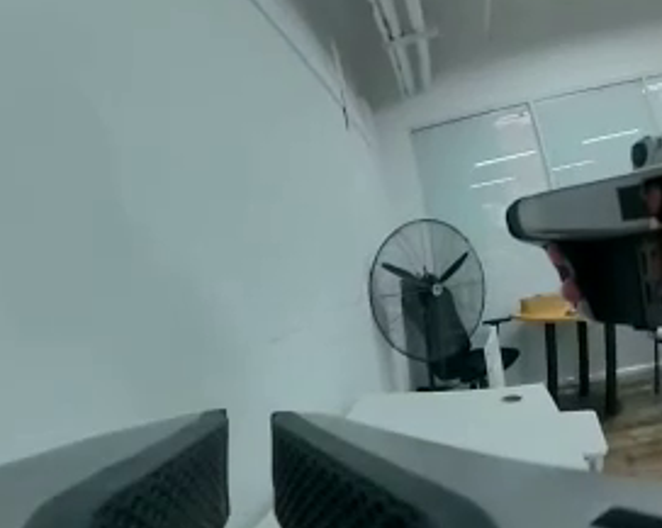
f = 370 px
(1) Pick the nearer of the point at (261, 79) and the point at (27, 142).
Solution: point at (27, 142)
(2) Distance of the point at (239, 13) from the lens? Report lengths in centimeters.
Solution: 103.0
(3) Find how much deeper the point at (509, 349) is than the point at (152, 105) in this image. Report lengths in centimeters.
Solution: 257.5
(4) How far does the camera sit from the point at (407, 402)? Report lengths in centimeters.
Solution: 131.0
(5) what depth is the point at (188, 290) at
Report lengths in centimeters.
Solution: 64.4
